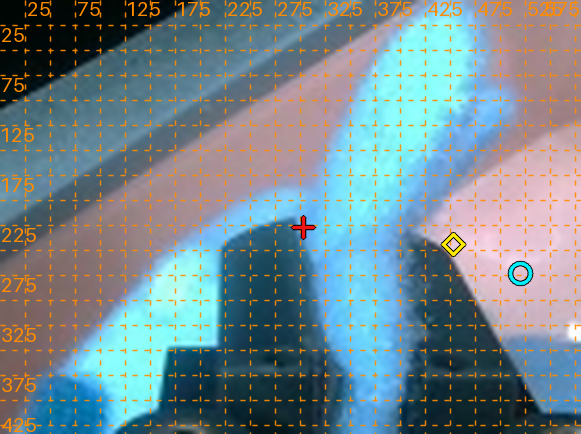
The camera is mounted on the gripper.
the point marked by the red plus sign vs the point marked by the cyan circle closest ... The point marked by the red plus sign.
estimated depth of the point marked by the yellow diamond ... 29.4 cm.
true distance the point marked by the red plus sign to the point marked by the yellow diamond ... 19.8 cm.
